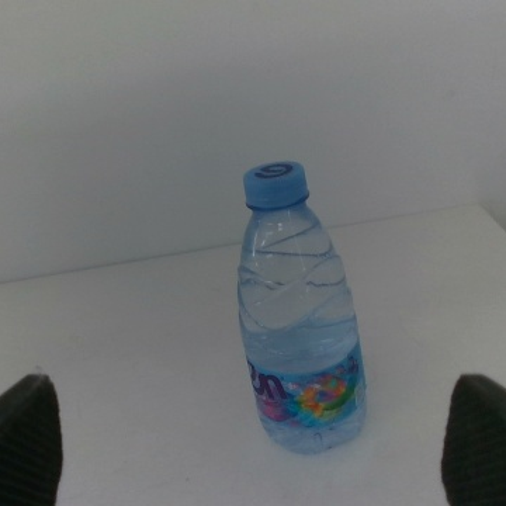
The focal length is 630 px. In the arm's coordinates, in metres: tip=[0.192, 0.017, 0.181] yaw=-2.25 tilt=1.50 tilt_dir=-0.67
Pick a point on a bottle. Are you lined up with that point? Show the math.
Bottle: pixel (295, 307)
Going straight down, the gripper lands: below the image
Gap right in the image ≈ 0.019 m
Gap up in the image ≈ 0.196 m
Image right, in the arm's axes = (cos(yaw), sin(yaw)) = (cos(-2.25), sin(-2.25)) = (-0.628, -0.778)
Image up, in the arm's axes = (-sin(yaw), cos(yaw)) = (0.778, -0.628)
Move = gap right × image right + gap up × image up = 0.019 × (-0.628, -0.778) + 0.196 × (0.778, -0.628) = (0.141, -0.138) m
New position = tip + move = (0.192, 0.017) + (0.141, -0.138) = (0.333, -0.121) m
Distance to move = √(0.141² + (-0.138)²) = 0.197 m
Lined up (within 0.02 m)? 0.197 ≥ 0.02, so no
